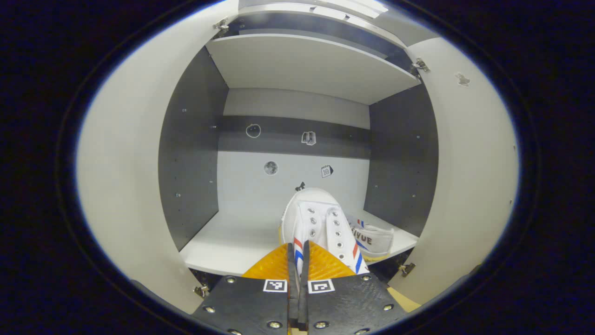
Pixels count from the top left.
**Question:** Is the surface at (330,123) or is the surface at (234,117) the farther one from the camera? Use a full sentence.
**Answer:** Comparing the surface at (330,123) with the surface at (234,117), the object at greater depth is the surface at (330,123).

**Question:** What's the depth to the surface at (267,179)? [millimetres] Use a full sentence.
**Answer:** From where the picture was taken, the surface at (267,179) is about 311 millimetres away.

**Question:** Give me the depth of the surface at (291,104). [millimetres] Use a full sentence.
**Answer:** The distance from the camera to the surface at (291,104) is 302 millimetres.

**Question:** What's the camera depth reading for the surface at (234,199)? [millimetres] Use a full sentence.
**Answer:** By my estimate, the surface at (234,199) is 297 millimetres from the camera.

